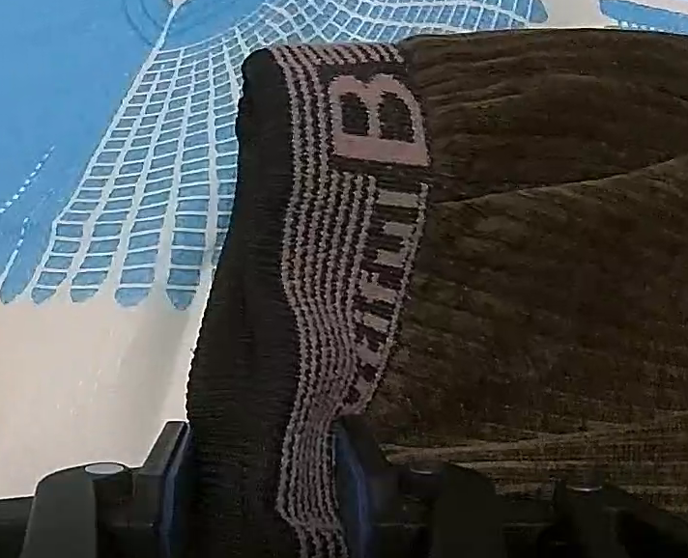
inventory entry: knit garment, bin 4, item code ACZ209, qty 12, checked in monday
Prompt: Need the camera-distance difference: the surface at (666, 273) minus the surface at (247, 484). (in cm)
Response: 3.4

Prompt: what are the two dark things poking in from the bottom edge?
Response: gripper jaws

Prompt: please estimate depth for the pants at pixel (673, 292)
(in cm)
Response: 17.2

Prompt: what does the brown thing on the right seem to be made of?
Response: it looks like a soft, ribbed fabric.

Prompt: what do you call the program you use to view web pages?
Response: a web browser

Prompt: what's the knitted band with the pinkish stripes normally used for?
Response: it's normally there to keep a piece of clothing fitting snugly.

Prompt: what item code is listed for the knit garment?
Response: the item code is ACZ209.

